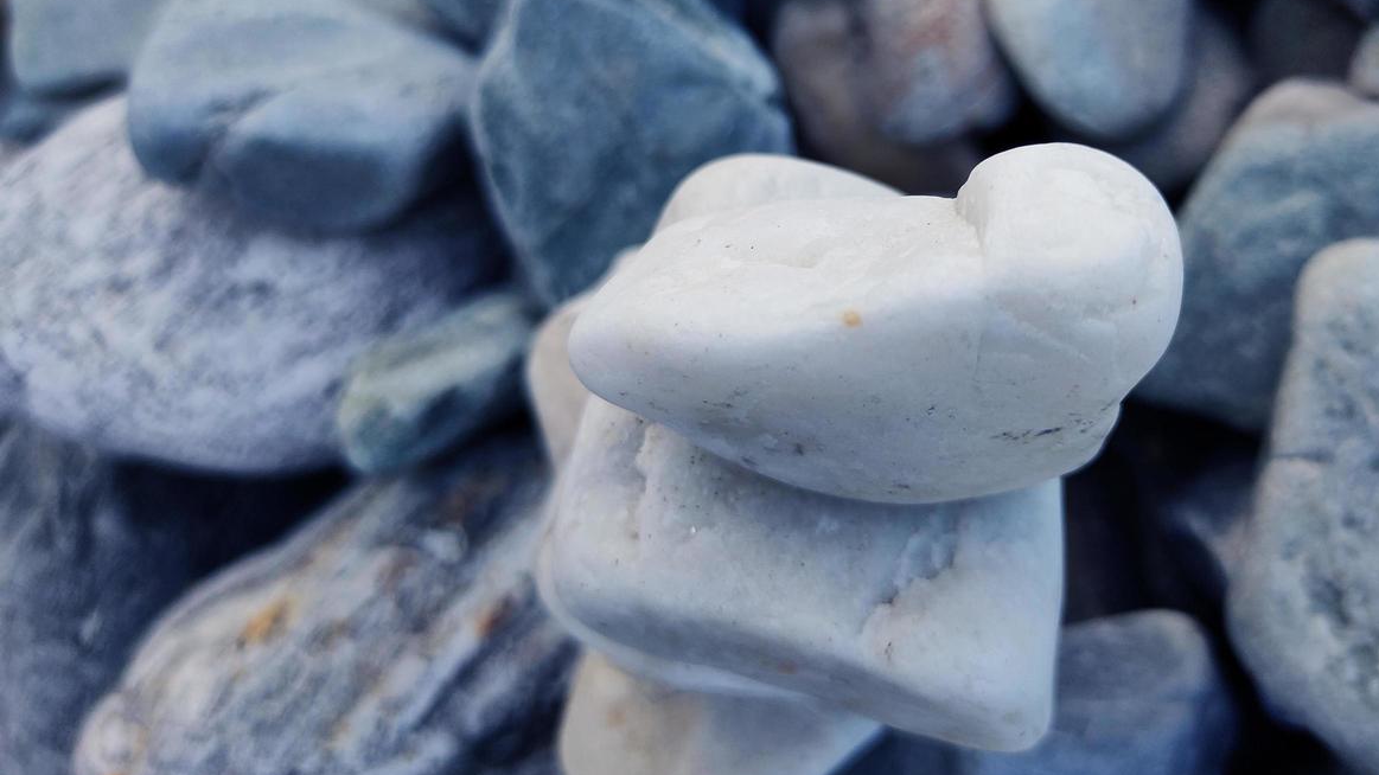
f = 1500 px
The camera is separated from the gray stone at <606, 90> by 17.1cm.
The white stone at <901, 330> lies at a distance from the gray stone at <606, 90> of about 7.4cm.
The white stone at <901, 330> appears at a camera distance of 10.8cm.
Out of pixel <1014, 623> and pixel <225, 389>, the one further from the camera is pixel <225, 389>.
